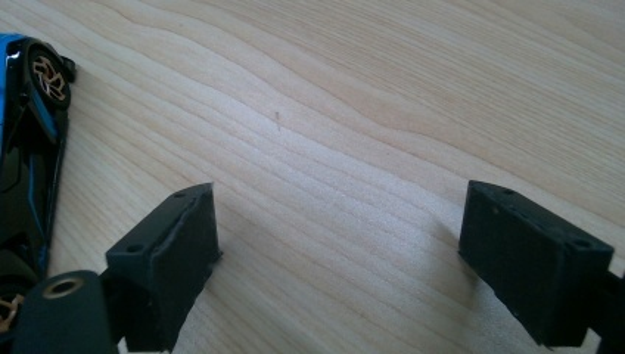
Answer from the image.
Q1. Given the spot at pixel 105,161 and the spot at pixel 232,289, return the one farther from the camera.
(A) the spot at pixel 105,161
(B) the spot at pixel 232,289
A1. A

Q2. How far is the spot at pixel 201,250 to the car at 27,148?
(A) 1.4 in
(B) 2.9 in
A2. B

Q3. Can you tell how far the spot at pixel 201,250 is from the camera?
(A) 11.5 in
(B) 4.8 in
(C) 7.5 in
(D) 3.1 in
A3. D

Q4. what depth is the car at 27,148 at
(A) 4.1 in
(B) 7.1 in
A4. A

